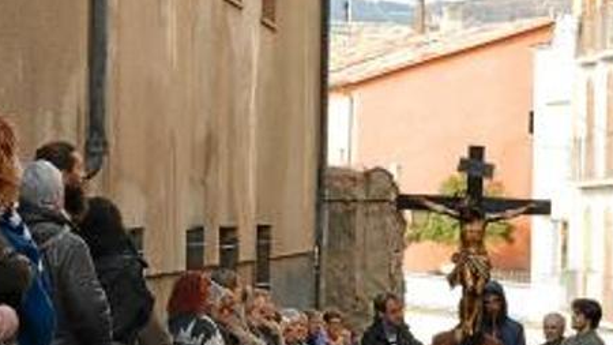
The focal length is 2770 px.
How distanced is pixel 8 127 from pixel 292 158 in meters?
17.7

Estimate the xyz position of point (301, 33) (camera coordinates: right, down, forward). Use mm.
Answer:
(-50, -1462, 29236)

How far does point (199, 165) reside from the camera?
71.8 ft

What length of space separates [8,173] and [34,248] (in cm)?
40

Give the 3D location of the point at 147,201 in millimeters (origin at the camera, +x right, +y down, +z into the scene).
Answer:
(-1111, 200, 19432)

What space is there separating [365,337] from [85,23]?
608 centimetres

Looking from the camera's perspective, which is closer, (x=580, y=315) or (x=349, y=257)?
(x=580, y=315)

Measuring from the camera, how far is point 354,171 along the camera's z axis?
3400 centimetres

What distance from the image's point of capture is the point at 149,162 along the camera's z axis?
1951cm

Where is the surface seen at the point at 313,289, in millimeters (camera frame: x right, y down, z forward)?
(82, 1281, 30310)

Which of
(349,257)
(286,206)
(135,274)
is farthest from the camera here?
(349,257)

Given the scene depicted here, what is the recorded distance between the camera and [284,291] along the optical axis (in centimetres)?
2828

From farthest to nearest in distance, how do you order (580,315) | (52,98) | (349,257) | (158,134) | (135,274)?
1. (349,257)
2. (580,315)
3. (158,134)
4. (52,98)
5. (135,274)

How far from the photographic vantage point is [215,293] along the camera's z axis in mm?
18838

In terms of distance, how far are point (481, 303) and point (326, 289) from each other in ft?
34.2

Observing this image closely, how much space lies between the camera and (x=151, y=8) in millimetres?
19456

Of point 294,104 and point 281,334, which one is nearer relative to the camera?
point 281,334

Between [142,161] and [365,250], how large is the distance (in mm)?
14421

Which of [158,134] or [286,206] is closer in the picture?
[158,134]

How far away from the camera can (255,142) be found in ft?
83.4

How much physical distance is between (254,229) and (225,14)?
2897 millimetres

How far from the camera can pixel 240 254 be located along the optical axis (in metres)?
24.6

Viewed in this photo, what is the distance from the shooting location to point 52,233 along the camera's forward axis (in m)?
11.7
